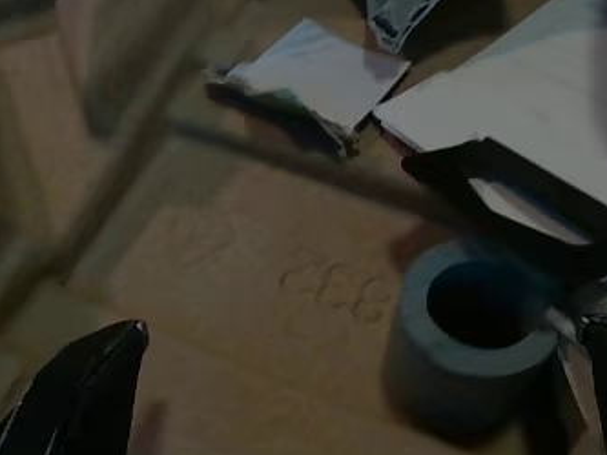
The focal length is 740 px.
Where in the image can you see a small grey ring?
(471,335)

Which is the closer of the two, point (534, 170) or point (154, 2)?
point (534, 170)

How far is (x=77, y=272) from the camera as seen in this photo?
160mm

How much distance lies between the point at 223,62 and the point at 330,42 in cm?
2.8

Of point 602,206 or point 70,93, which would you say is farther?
point 70,93

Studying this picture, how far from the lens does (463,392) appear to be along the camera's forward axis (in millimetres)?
122

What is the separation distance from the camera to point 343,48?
0.605ft

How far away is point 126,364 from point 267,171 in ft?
0.273

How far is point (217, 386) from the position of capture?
14.2cm

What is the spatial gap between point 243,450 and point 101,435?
0.050 m

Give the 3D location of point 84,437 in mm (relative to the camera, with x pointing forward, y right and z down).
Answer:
(82, -25, 24)

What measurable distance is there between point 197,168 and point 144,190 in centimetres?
1.4

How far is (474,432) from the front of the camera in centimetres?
13.6

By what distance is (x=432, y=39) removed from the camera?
187mm

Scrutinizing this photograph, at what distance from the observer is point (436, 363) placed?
0.386ft

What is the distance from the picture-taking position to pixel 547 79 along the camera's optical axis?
0.517ft

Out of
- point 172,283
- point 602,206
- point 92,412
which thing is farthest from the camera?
point 172,283

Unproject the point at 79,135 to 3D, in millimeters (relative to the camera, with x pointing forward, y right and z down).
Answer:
(169, -52, -21)
